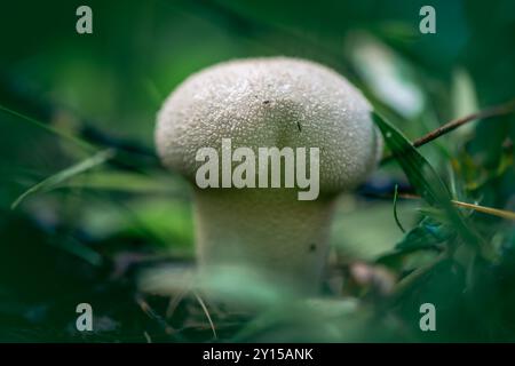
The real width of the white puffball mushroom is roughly 5 cm.
